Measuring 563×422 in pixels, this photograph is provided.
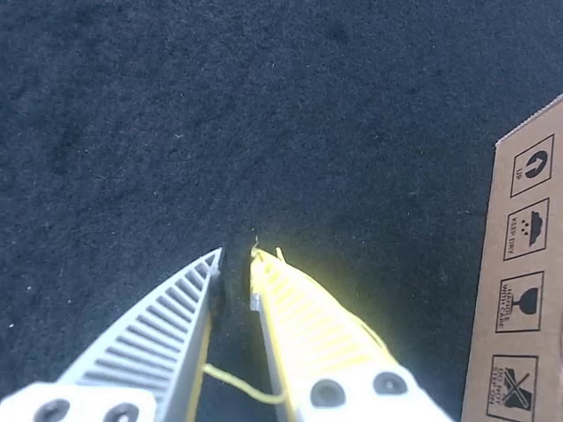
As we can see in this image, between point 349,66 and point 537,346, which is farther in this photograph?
point 349,66

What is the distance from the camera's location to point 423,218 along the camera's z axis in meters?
0.194

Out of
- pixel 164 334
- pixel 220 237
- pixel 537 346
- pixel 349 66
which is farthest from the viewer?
pixel 349 66

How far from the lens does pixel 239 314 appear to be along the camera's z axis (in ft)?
0.504

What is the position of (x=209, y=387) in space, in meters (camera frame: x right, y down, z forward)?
(-0.023, 0.067, 0.148)

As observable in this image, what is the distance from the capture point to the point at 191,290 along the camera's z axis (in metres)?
0.112

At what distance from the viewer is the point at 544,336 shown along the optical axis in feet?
0.455

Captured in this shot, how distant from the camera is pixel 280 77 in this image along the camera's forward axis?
0.211 meters

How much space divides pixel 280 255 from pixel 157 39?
0.127 m

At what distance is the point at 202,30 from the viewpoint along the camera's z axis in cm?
21.3

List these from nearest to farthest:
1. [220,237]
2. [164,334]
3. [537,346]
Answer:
[164,334] < [537,346] < [220,237]

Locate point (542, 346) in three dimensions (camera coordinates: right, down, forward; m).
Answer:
(0.093, 0.049, 0.138)

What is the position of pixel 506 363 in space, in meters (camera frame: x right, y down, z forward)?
(0.089, 0.060, 0.152)

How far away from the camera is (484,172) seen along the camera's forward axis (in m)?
0.210

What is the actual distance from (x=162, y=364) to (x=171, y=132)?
0.125m

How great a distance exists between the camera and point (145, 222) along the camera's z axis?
0.170 m

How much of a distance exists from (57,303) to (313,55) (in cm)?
17.2

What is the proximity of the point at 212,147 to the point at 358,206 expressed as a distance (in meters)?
0.075

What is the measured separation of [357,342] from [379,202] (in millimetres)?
112

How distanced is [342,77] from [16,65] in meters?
0.160

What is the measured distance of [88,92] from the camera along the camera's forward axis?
7.37 inches

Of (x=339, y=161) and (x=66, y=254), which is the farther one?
(x=339, y=161)

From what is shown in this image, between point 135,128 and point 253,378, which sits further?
point 135,128
